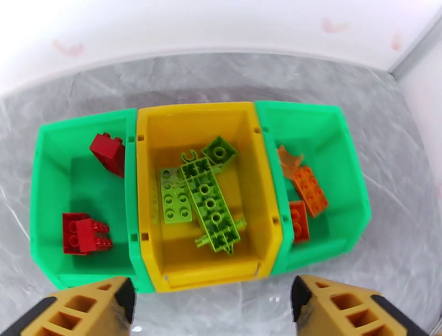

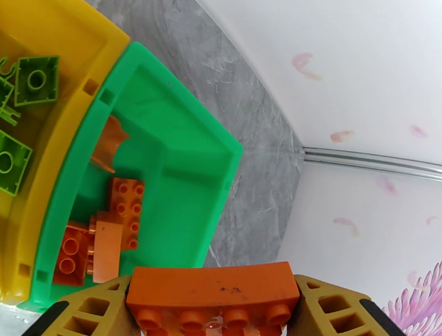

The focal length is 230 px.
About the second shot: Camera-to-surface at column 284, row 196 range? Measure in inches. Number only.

18.7

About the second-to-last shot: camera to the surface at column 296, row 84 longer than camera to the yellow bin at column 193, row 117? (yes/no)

Yes

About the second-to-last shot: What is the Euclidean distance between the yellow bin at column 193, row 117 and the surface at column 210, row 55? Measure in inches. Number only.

7.1

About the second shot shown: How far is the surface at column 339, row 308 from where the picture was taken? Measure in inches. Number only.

2.5

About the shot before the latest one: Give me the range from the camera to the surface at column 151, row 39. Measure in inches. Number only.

12.8

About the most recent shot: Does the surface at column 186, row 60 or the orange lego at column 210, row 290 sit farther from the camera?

surface at column 186, row 60

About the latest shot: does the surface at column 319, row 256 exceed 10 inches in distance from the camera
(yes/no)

Yes

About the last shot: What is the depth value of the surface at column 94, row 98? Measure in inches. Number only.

3.5

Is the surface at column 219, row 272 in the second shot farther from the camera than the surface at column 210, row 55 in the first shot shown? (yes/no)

No

